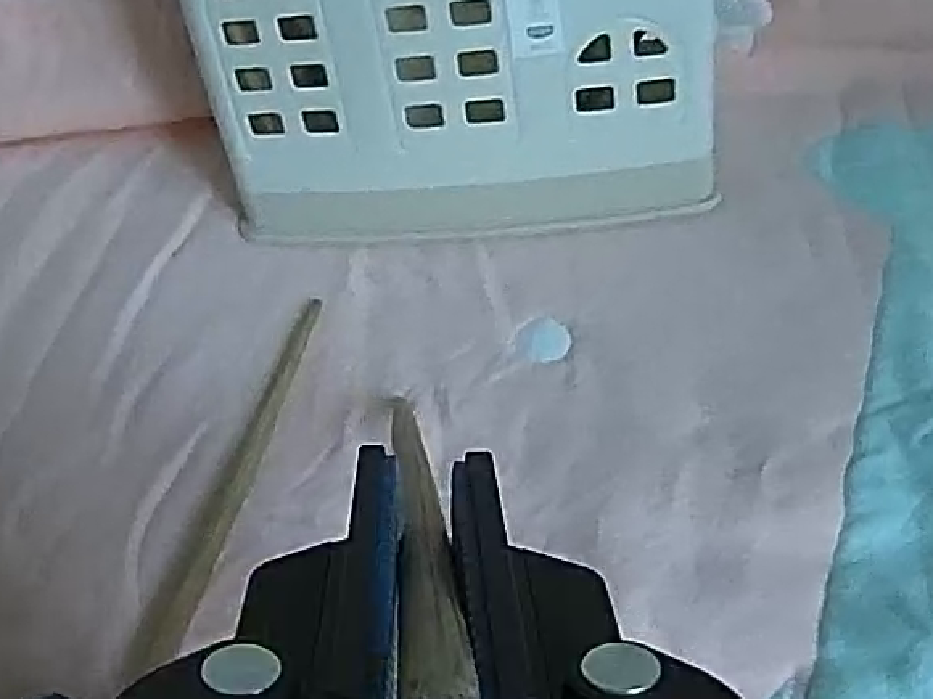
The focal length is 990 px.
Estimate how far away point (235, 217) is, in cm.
41.9
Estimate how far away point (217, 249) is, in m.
0.400
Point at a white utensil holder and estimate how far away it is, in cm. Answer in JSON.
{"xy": [427, 57], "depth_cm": 34.1}
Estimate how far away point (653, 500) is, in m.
0.260
